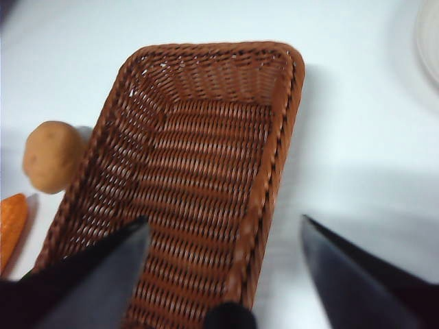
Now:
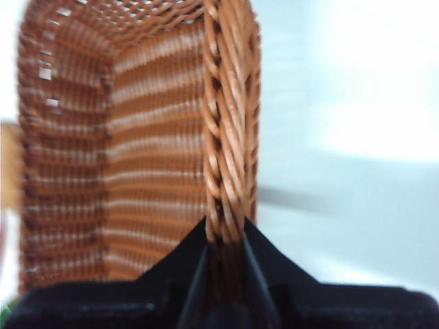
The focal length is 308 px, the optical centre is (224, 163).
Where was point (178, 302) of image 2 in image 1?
on the gripper
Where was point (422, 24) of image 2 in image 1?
[377, 82]
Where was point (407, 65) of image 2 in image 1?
[368, 105]
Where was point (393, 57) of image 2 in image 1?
[359, 100]
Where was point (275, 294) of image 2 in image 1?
on the gripper
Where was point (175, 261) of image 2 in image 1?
on the gripper
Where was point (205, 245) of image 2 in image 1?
on the gripper
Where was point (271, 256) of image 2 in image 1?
on the gripper
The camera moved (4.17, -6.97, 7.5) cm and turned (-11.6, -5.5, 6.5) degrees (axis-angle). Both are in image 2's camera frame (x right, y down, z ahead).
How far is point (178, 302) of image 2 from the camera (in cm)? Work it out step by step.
In image 1: it moves with the camera, so can't triangulate
Depth: about 7.2 cm
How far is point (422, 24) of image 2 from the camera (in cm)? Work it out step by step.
In image 1: (377, 82)
Lens distortion: small
Without the rotation = (377, 82) rotated by (11.6, 5.5, -6.5) degrees = (416, -18)
Disparity in y = -18 - 24 = -42 px
Pixels from centre = -18 - 163 = -181 px
Depth = (focal length * move down - pixels from centre * move ahead) / disparity = (308 * (-6.97) - (-181) * 7.5) / (-42) = (-2146.76 - (-1357.5)) / (-42) = -789.26 / (-42) = 18.8 cm
